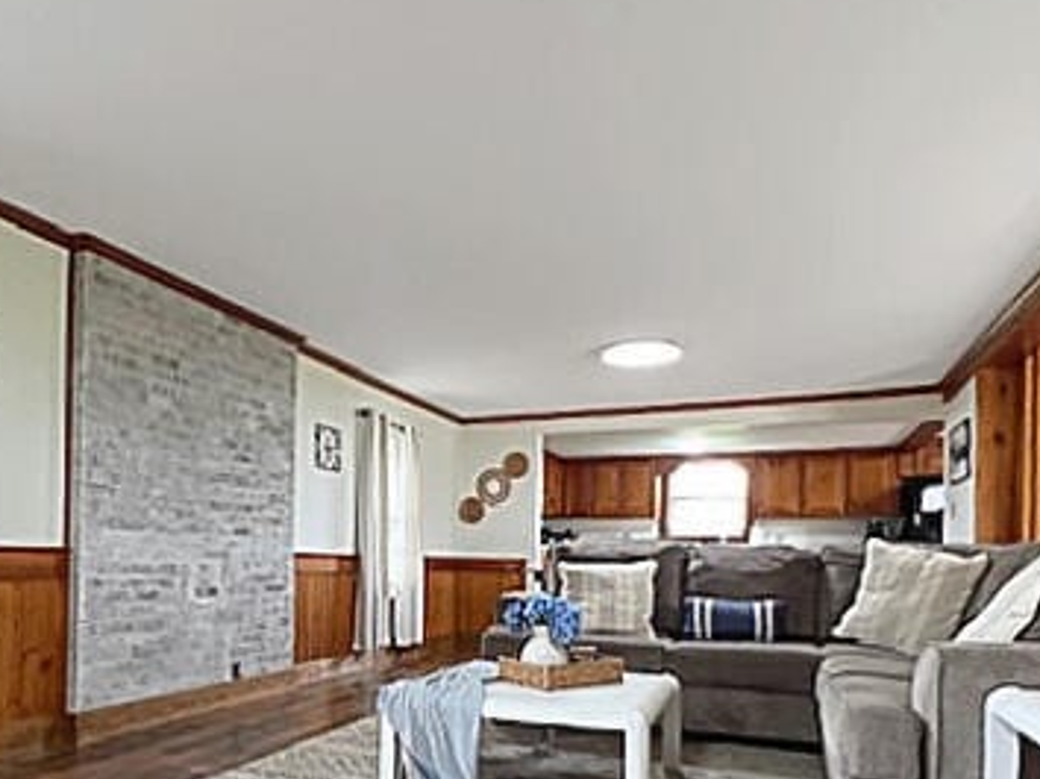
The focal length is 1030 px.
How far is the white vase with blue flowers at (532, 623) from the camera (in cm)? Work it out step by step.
Edge pixels: (500, 623), (581, 623)
True span ≈ 28.7 cm
Apparent span = 581 − 500 = 81 px
Depth = focal length × true span ÷ apparent span = 1030 × 28.7 ÷ 81 = 365.0 cm
